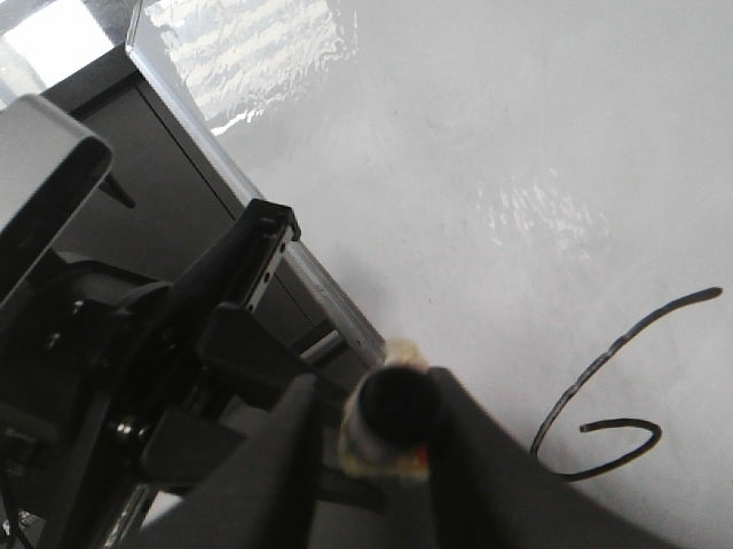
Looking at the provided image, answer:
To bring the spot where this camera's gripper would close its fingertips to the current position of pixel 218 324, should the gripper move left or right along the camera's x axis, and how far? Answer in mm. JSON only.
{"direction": "left", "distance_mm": 51}

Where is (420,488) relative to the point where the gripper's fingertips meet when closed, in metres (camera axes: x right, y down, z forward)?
(0.021, 0.066, 0.125)

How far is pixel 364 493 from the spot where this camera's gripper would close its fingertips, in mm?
65

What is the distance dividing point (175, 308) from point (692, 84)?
19.1 centimetres

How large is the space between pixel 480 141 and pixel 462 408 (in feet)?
0.630

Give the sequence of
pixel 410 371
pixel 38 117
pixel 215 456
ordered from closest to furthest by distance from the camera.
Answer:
pixel 410 371 → pixel 38 117 → pixel 215 456

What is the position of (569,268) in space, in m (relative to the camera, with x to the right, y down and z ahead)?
(0.078, 0.002, 0.222)

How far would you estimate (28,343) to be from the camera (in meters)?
0.180

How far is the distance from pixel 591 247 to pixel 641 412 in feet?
0.203

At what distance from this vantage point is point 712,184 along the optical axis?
0.611 ft

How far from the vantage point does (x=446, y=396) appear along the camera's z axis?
9.8cm

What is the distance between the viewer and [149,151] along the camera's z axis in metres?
0.876

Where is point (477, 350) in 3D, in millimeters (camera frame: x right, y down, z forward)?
(48, 40, 254)

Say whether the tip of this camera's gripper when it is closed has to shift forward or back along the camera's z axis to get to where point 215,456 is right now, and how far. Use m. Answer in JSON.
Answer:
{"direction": "forward", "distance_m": 0.053}

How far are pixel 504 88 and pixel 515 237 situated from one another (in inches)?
2.71

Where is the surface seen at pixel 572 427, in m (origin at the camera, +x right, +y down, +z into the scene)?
(0.077, 0.063, 0.216)

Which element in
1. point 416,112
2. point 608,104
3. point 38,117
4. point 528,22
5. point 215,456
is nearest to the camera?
point 38,117

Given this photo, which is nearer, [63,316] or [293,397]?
[293,397]

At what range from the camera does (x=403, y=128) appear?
30.6cm

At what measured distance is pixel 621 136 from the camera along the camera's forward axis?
211 millimetres

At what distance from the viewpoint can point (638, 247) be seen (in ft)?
0.666

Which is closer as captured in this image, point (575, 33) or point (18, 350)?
point (18, 350)

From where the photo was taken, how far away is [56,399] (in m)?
0.172

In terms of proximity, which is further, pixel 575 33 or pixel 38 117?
pixel 575 33

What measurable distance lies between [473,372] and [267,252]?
0.367ft

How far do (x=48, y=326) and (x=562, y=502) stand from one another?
17.2cm

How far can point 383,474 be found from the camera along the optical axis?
0.099 metres
